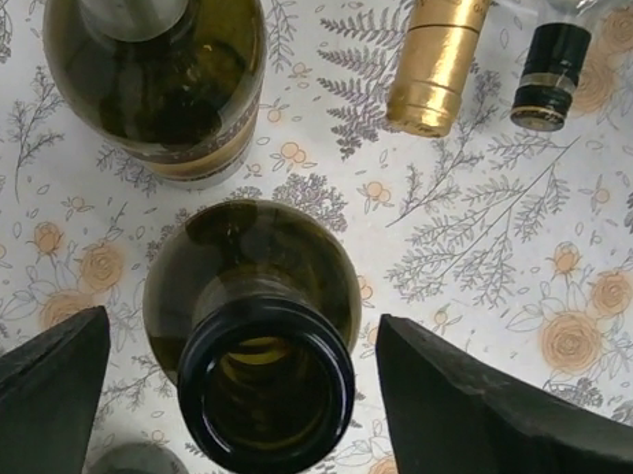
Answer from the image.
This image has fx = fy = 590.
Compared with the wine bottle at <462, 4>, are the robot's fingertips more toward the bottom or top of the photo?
bottom
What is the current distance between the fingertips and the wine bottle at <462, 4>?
16.4 cm
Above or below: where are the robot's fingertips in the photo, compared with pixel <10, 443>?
above
